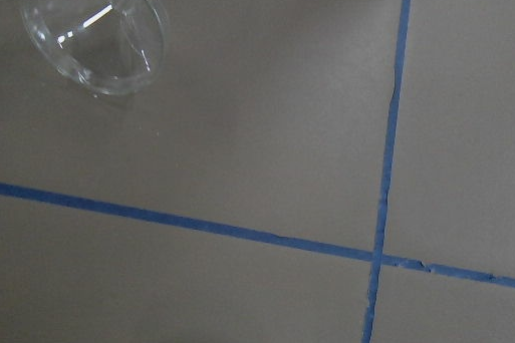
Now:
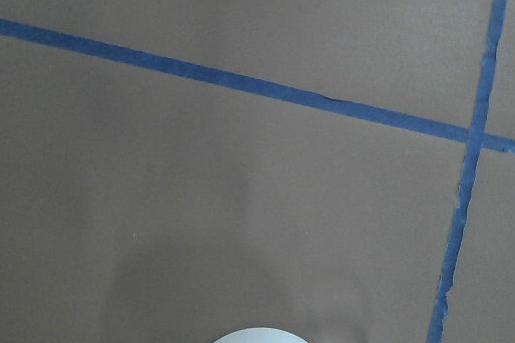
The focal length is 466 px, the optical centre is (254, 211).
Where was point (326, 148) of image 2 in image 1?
[278, 271]
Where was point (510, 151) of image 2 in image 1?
[400, 265]
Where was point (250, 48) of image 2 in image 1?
[223, 203]
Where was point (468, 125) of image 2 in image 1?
[372, 250]
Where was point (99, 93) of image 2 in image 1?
[115, 241]
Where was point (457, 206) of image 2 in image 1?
[367, 305]
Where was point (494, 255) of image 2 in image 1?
[393, 338]
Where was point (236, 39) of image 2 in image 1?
[213, 197]
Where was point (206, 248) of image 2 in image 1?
out of view
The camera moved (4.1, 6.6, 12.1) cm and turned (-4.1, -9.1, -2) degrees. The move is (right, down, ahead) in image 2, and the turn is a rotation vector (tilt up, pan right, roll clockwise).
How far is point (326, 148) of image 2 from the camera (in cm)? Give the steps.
In image 1: (278, 271)
Lens distortion: small
Without the rotation = (278, 271) rotated by (4.1, 9.1, 2) degrees = (351, 240)
Parallax in y = 240 - 148 = 92 px
Pixels from centre = 240 - 211 = 29 px
Depth = (focal length * move down - pixels from centre * move ahead) / parallax = (466 * 6.6 - 29 * 12.1) / 92 = (3075.6 - 350.9) / 92 = 2724.7 / 92 = 29.6 cm
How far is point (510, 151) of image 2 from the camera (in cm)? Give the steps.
In image 1: (400, 265)
Lens distortion: small
Without the rotation = (400, 265) rotated by (4.1, 9.1, 2) degrees = (483, 240)
Parallax in y = 240 - 151 = 89 px
Pixels from centre = 240 - 211 = 29 px
Depth = (focal length * move down - pixels from centre * move ahead) / parallax = (466 * 6.6 - 29 * 12.1) / 89 = (3075.6 - 350.9) / 89 = 2724.7 / 89 = 30.6 cm
